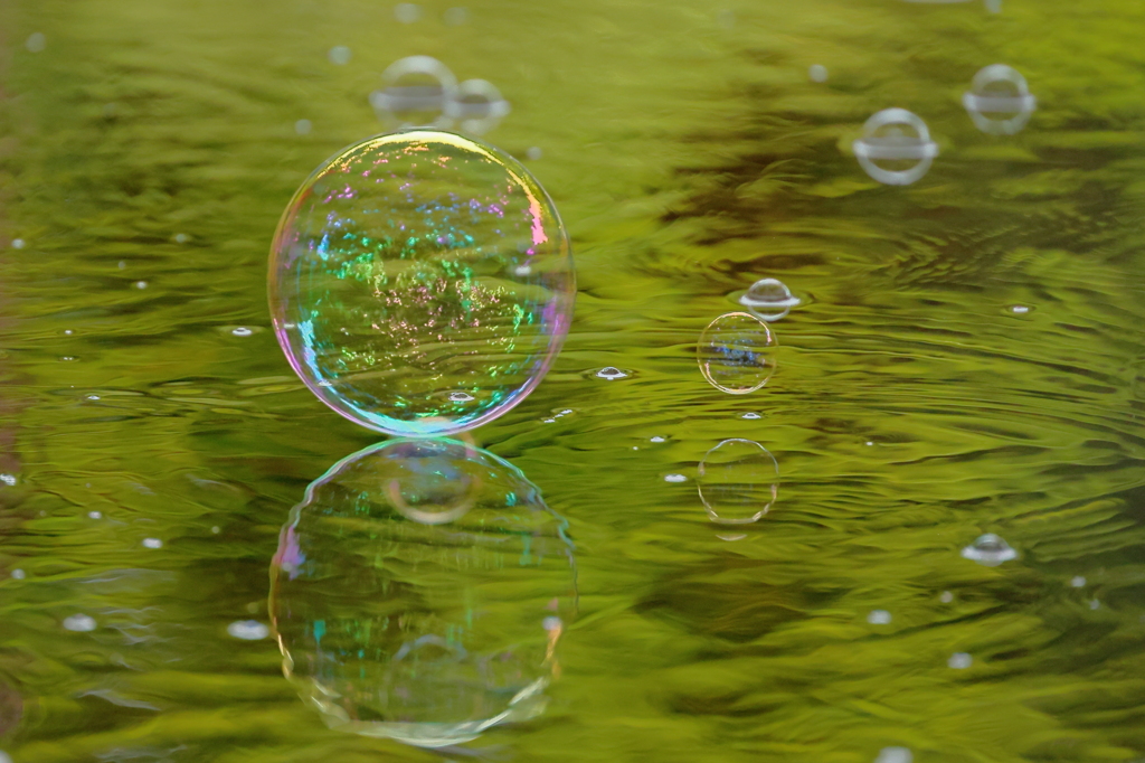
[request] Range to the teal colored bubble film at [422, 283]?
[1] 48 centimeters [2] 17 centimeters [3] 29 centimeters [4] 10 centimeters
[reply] 3
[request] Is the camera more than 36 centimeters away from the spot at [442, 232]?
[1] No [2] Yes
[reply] 1
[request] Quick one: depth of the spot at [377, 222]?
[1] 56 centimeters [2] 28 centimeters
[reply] 2
